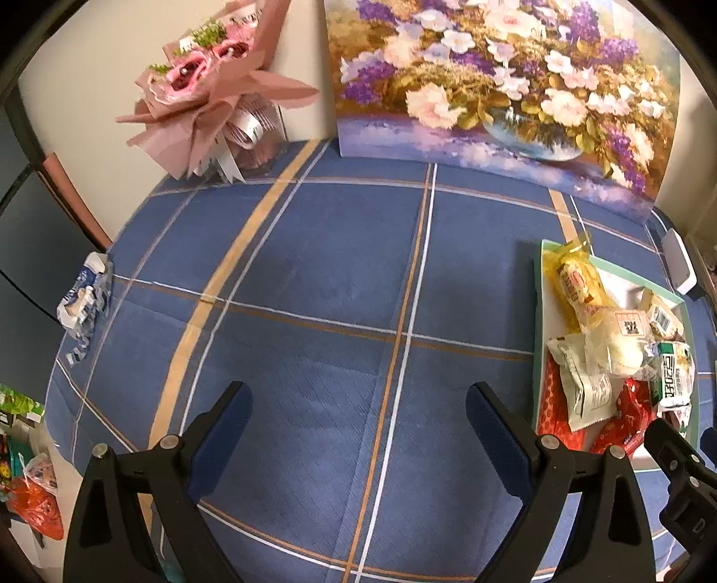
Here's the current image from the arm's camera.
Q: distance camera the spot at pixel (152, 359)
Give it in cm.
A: About 26.4 cm.
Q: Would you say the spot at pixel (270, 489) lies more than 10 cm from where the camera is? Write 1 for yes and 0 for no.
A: 1
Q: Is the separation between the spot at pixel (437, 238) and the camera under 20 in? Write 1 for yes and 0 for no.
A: 1
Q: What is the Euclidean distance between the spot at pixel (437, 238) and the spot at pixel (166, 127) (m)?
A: That's roughly 0.404 m.
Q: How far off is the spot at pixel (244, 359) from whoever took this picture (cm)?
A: 25.3 cm or so.
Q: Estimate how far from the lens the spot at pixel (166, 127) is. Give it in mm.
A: 254 mm or so.
